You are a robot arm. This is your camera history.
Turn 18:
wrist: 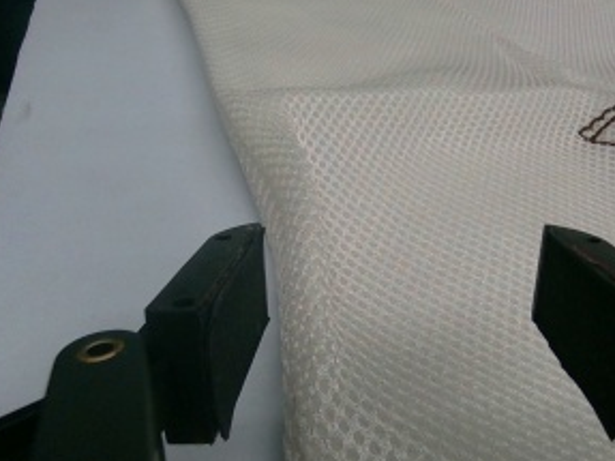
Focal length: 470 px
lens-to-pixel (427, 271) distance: 15.7 cm
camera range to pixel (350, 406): 12.2 cm
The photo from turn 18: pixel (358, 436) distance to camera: 11.7 cm
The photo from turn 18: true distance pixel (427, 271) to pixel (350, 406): 5.6 cm
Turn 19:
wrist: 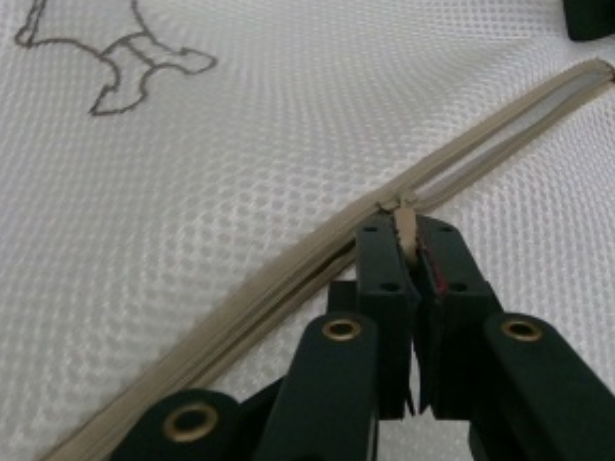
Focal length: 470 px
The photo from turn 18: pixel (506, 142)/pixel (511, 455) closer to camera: pixel (511, 455)
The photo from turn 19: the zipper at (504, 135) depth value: 16.4 cm
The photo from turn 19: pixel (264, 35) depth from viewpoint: 20.3 cm
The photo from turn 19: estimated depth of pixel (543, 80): 18.1 cm
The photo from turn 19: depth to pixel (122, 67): 18.8 cm
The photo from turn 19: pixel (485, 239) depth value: 14.1 cm
